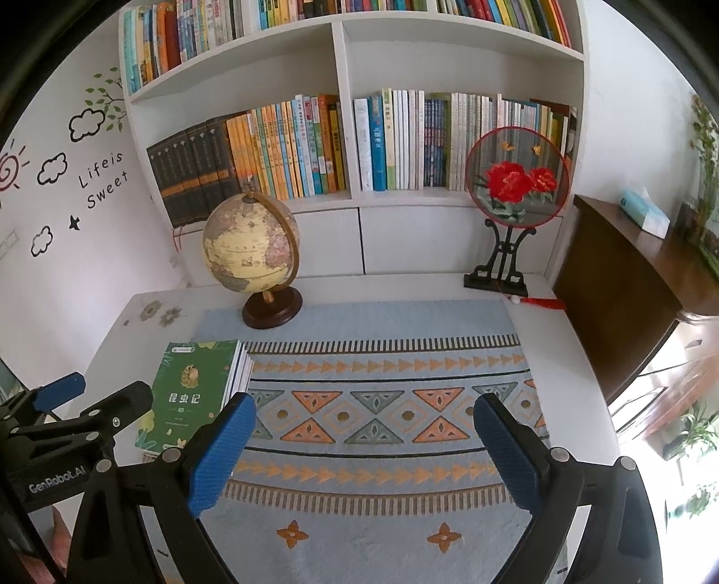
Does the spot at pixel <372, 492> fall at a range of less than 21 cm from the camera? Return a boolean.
false
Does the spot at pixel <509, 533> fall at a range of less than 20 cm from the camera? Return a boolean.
false
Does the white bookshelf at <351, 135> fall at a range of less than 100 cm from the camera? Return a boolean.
true
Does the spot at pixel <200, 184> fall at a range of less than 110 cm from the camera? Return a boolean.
true
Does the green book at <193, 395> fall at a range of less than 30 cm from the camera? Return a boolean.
false
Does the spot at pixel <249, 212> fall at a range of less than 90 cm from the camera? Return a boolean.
true
